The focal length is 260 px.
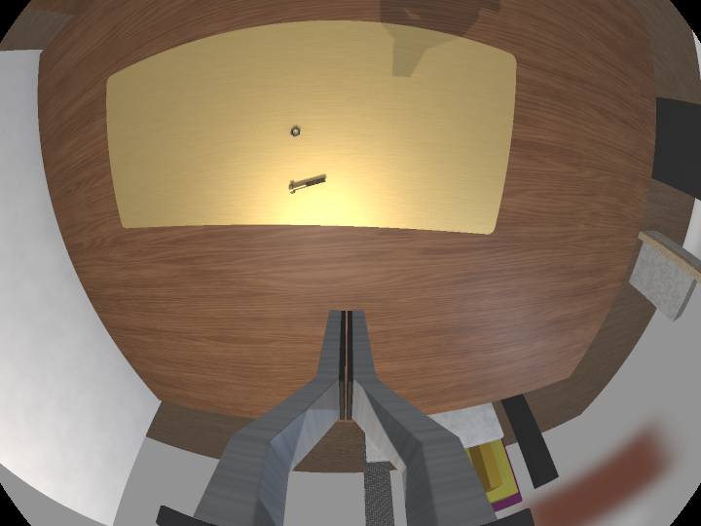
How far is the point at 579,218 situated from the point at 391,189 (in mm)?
328

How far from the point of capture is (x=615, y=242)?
1.041ft

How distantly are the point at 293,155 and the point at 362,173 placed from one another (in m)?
0.08

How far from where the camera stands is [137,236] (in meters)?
0.31

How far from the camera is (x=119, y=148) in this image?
241 millimetres

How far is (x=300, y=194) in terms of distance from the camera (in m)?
0.29

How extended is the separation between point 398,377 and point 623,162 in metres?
0.60

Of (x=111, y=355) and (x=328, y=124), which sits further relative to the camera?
(x=111, y=355)

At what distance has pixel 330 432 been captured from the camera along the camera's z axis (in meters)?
2.35

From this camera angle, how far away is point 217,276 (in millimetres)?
343

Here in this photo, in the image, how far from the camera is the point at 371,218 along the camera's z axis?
0.31 meters

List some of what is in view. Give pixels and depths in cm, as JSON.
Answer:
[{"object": "bolt", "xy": [305, 184], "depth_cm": 27.7}]

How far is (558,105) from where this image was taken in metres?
0.22

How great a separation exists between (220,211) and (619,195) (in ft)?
2.17

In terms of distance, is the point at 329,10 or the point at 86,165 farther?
the point at 86,165

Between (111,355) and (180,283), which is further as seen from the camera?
(111,355)

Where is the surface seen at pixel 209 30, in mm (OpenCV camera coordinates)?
(-167, -276, 184)

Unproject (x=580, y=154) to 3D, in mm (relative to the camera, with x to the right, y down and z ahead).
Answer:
(344, -162, 250)
